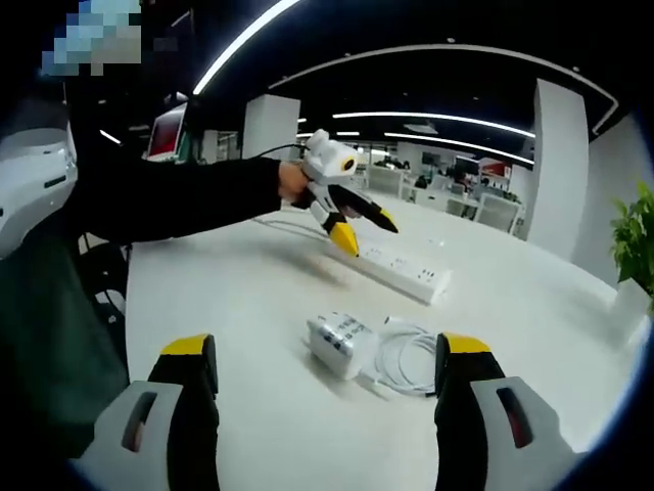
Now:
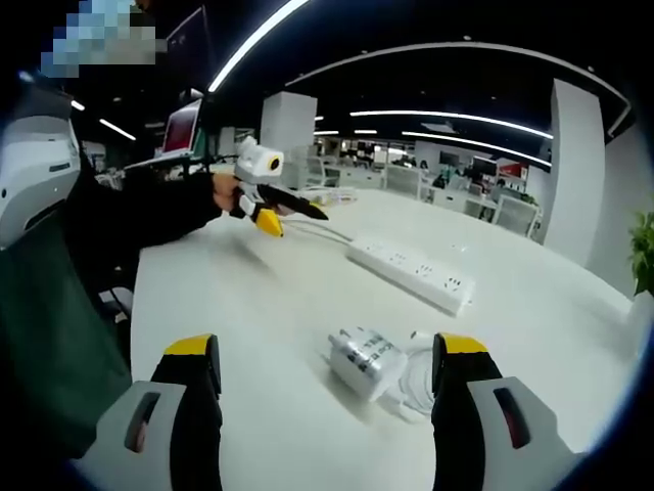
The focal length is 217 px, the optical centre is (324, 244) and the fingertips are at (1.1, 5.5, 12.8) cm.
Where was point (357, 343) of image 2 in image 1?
[332, 325]
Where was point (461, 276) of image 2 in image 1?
[436, 268]
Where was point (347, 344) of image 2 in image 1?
[324, 326]
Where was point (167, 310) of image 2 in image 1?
[159, 309]
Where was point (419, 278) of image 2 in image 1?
[392, 270]
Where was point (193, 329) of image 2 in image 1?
[187, 328]
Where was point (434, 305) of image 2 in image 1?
[407, 294]
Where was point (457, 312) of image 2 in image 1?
[430, 301]
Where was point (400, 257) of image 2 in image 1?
[375, 251]
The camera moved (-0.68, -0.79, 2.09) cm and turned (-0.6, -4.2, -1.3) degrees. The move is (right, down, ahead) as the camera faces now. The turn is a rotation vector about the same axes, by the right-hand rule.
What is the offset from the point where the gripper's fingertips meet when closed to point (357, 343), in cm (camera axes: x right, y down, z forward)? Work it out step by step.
In image 1: (332, 325)
Lens distortion: too large to triangulate
Depth ≈ 13.6 cm
Right of the camera ≈ 2.3 cm
Down from the camera ≈ 6.8 cm
Offset = (right, down, depth) − fingertips = (2.3, 6.8, 13.6) − (1.1, 5.5, 12.8) = (1.2, 1.3, 0.8) cm
Would closing now pinch that exact spot? maybe
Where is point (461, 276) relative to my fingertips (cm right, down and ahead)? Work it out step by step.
In image 1: (436, 268)
Lens distortion: too large to triangulate
Depth ≈ 24.8 cm
Right of the camera ≈ 18.5 cm
Down from the camera ≈ 4.4 cm
Offset = (right, down, depth) − fingertips = (18.5, 4.4, 24.8) − (1.1, 5.5, 12.8) = (17.4, -1.1, 12.0) cm
Would closing now pinch that exact spot? no
